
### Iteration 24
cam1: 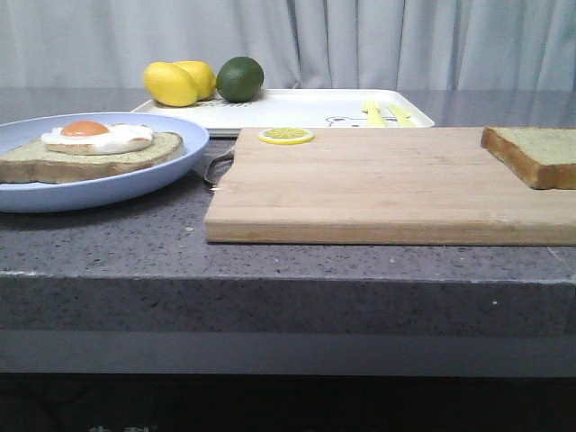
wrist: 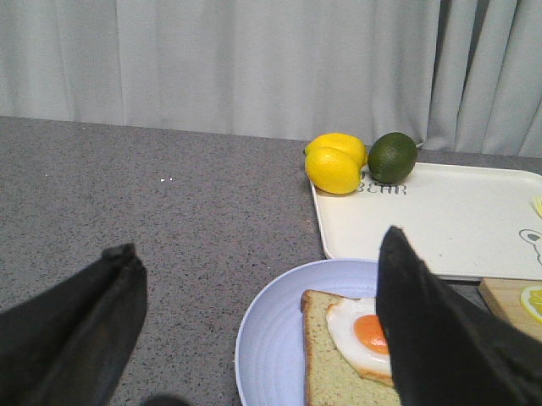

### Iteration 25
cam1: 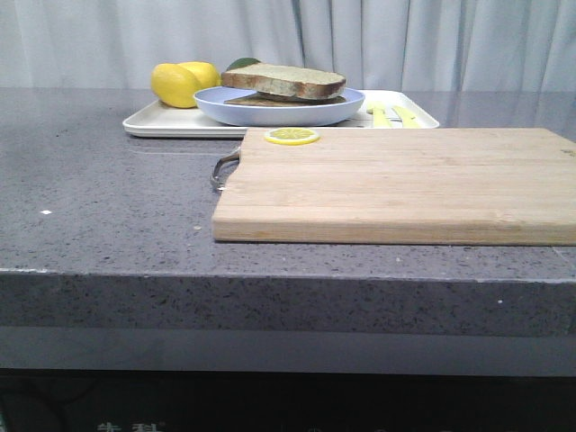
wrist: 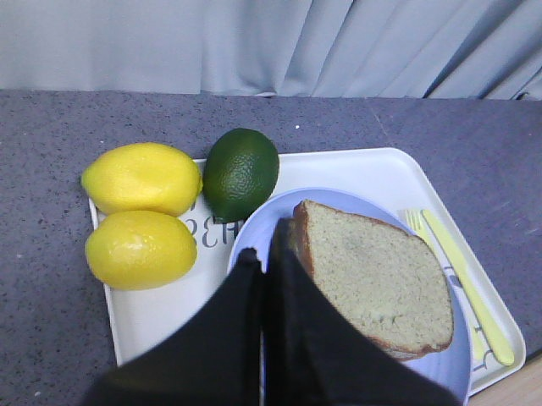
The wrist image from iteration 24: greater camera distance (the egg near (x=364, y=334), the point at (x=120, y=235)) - the point at (x=120, y=235)
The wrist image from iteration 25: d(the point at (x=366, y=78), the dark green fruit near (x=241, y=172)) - 27.3 cm
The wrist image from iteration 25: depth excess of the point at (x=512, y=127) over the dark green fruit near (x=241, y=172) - 34.6 cm
